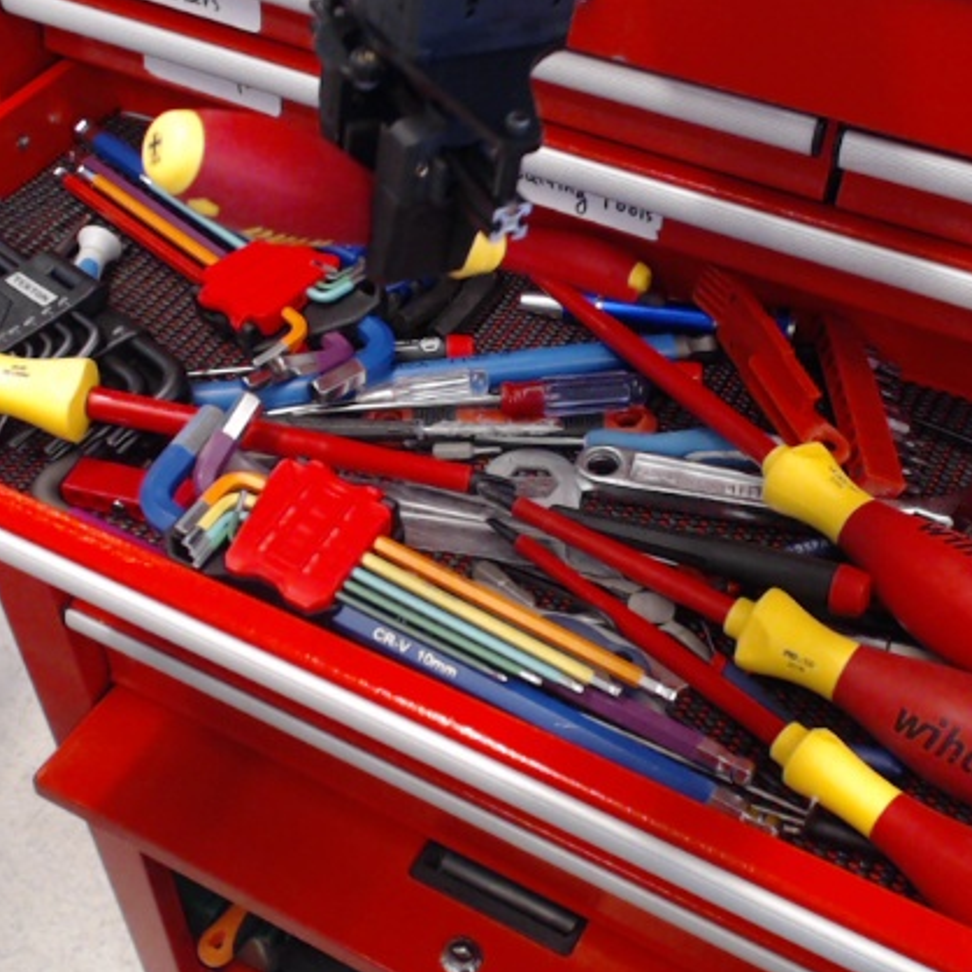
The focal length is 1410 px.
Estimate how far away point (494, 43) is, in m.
0.331
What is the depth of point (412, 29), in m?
0.317
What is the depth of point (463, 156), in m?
0.331
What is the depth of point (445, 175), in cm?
33.3
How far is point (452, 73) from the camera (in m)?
0.322
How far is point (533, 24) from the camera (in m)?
0.333
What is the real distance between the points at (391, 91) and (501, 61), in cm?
3.2
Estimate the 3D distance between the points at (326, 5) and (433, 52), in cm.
6.2
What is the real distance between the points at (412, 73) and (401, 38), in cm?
0.8
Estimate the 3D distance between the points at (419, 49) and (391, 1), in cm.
1.2
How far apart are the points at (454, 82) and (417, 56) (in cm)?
1.2
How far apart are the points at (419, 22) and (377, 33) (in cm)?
1.7
